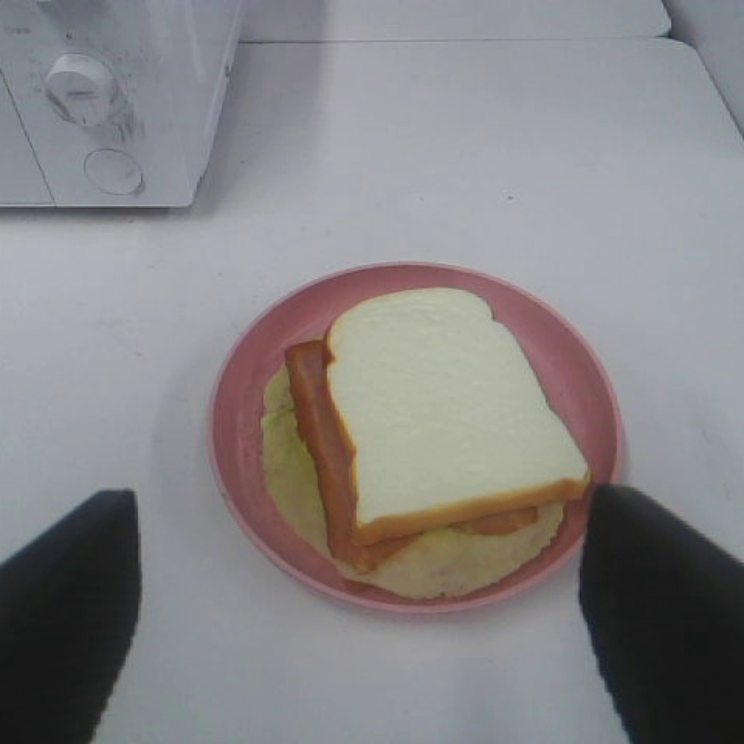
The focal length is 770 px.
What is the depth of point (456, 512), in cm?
34.6
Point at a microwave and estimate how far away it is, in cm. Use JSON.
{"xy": [99, 93], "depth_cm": 44.1}
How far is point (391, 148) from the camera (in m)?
0.593
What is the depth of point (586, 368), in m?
0.420
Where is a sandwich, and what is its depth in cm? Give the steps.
Position in the image: (447, 409)
Edges: (337, 317), (487, 583)
Apparent size = sqrt((487 - 337)^2 + (583 - 317)^2) = 305 px
Physical size: about 15.1 cm
Distance = focal length * physical size / apparent size = 770 * 15.1 / 305 = 38.1 cm
